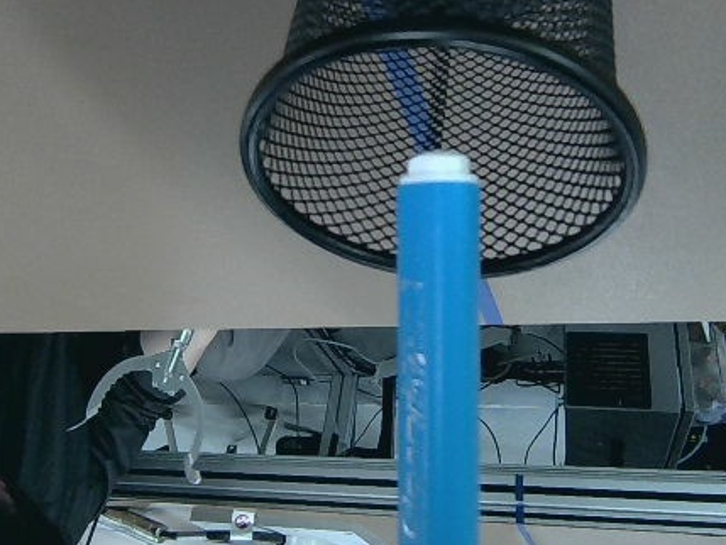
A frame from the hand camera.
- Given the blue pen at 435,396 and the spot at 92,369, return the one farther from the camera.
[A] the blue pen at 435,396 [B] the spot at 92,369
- B
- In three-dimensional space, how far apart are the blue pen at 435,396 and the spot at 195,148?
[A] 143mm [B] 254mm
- B
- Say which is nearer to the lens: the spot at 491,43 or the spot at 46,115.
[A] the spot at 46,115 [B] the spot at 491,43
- B
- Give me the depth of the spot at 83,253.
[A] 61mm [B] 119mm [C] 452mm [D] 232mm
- C
